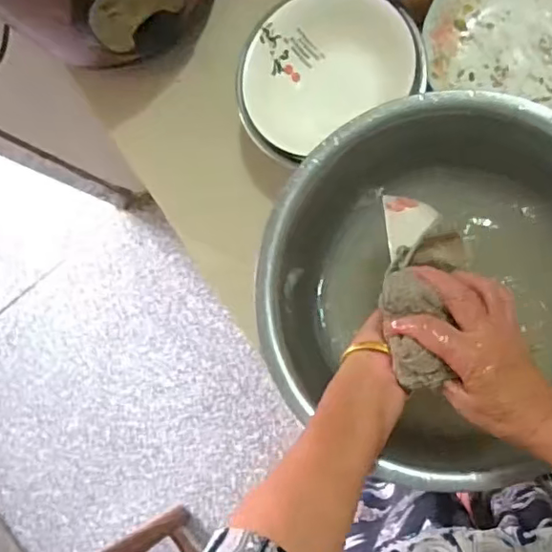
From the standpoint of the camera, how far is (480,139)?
552 mm

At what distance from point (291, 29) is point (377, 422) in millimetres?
415

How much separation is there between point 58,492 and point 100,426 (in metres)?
0.182

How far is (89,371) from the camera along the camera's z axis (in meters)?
1.337

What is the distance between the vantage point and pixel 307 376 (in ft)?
1.822

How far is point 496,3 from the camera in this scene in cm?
55.8

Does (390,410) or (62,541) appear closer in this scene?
(390,410)

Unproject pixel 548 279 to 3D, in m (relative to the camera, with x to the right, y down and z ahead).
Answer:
(0.270, 0.004, 0.512)

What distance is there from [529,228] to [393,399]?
25.2cm

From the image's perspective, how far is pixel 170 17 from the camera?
643 mm

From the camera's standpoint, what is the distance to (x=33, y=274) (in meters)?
1.462

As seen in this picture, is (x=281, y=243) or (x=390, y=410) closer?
(x=390, y=410)

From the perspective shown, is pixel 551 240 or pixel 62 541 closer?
pixel 551 240

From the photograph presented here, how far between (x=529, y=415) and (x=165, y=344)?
3.391ft

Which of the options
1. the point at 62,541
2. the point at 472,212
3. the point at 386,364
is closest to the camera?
the point at 386,364

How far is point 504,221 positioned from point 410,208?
0.154 metres

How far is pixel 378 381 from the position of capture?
39.9 centimetres

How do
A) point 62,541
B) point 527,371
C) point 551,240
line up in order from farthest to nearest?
point 62,541, point 551,240, point 527,371

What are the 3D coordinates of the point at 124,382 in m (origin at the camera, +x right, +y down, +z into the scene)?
(-0.332, 0.249, 1.307)

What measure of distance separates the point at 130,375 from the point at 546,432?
1095 mm

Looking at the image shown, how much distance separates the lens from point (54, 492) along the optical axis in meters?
1.315

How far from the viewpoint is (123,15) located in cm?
59.8

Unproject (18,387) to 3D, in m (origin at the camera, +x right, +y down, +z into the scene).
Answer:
(-0.586, 0.269, 1.382)
